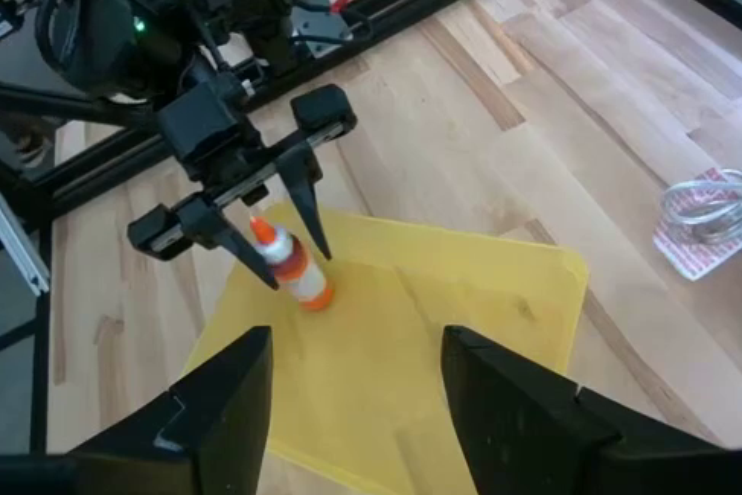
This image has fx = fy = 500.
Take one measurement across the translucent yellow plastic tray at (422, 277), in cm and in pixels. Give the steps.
Real span ≈ 19.8 cm
Edges: (330, 477), (434, 228)
Span in the image = sqrt((434 - 330)^2 + (477 - 228)^2) = 270 px
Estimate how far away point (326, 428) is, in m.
0.384
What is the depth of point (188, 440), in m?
0.060
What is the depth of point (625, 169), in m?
0.396
